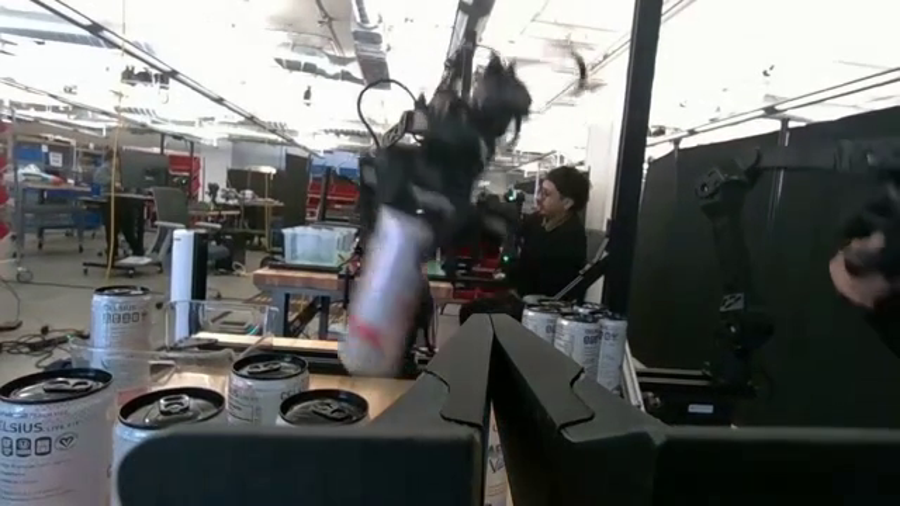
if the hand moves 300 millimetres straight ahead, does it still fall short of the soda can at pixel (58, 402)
No.
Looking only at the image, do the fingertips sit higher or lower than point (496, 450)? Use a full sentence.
In the image, the fingertips appear higher than point (496, 450).
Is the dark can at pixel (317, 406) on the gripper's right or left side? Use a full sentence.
With respect to the fingers, the dark can at pixel (317, 406) is located on the left.
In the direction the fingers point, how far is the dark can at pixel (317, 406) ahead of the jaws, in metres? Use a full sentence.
The fingertips would come level with the dark can at pixel (317, 406) after a forward move of 0.143 metres.
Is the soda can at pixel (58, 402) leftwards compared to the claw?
Yes.
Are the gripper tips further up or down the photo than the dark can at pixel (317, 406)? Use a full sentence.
In the photo, the gripper tips appear further up.
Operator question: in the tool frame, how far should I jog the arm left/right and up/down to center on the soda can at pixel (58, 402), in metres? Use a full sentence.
It's 0.242 metres left and 0.115 metres down in the gripper's frame.
